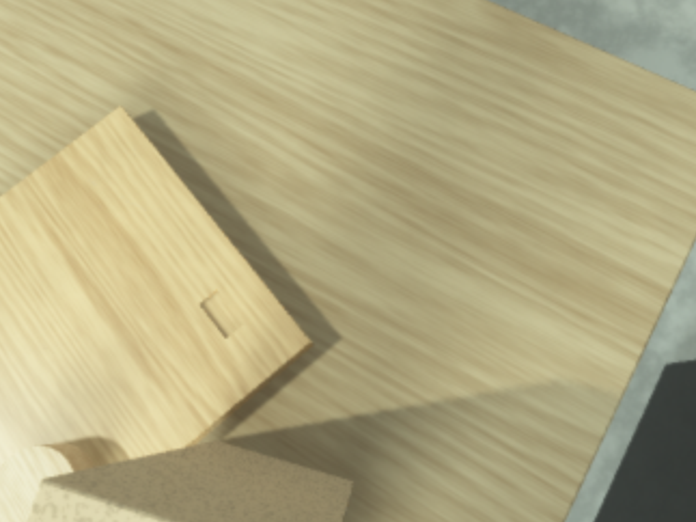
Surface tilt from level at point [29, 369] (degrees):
0
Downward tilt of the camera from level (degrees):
78
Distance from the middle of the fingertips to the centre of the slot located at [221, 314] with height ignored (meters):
0.104
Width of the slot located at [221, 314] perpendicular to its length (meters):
0.013
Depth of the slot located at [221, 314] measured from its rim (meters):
0.003
